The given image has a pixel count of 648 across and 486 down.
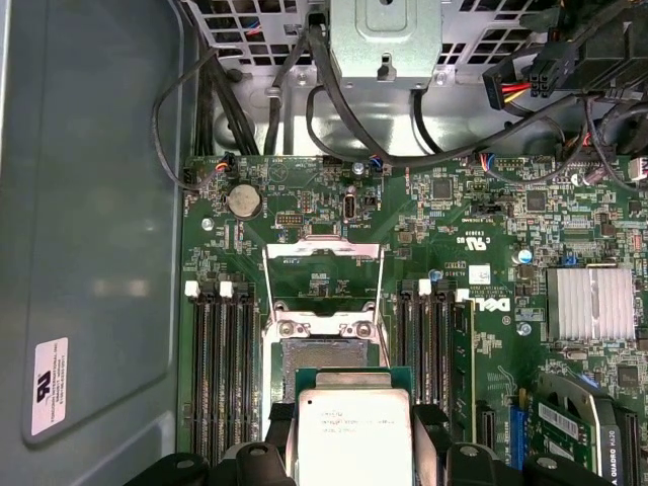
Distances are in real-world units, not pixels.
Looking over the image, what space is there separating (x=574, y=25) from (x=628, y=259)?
148 mm

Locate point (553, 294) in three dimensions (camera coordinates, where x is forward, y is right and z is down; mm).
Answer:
(236, 136, 27)

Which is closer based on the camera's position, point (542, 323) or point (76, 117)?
point (76, 117)

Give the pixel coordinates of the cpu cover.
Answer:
(324, 243)

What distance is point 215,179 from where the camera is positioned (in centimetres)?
25.4

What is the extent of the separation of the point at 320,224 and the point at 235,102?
0.100 m

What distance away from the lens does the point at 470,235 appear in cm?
24.7

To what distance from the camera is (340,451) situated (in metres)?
0.144

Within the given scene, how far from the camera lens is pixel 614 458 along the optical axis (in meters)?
0.169

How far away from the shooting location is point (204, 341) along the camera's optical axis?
0.245 meters

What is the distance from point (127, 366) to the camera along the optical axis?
19.1 centimetres

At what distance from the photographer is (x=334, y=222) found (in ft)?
0.821

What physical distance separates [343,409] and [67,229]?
0.401 ft

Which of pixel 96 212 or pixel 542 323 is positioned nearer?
pixel 96 212

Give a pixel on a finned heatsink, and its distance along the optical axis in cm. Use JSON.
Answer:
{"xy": [592, 301], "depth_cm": 23.2}

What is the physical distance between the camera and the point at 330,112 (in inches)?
10.65

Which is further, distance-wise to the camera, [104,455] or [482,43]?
[482,43]

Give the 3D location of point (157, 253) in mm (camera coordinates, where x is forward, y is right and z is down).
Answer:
(226, -94, 3)

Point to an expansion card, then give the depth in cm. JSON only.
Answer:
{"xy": [583, 415], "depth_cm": 17.8}

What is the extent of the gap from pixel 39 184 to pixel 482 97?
0.837ft
